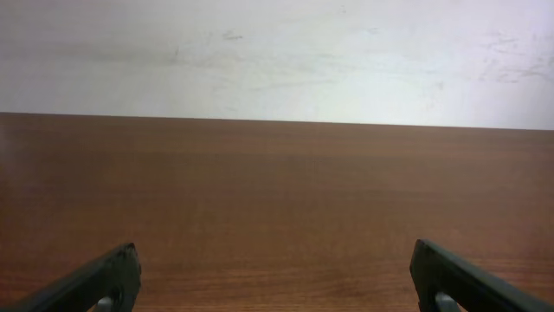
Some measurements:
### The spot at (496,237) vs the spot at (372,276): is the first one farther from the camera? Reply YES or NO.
YES

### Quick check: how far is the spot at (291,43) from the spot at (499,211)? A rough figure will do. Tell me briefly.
Between the spot at (291,43) and the spot at (499,211), the distance is 45cm.

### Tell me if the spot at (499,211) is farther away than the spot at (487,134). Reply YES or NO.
NO

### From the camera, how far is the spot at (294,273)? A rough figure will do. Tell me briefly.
The spot at (294,273) lies at roughly 29cm from the camera.

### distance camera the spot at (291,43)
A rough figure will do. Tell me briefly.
The estimated depth of the spot at (291,43) from the camera is 55cm.

